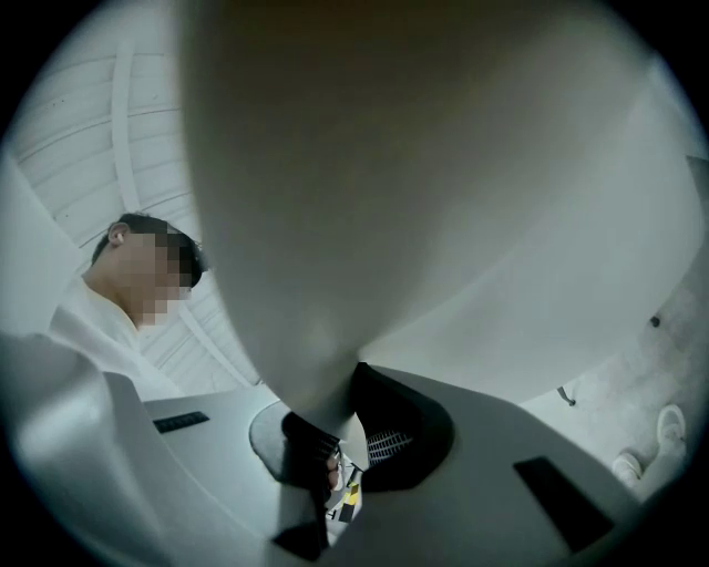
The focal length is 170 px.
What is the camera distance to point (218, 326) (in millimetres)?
1958
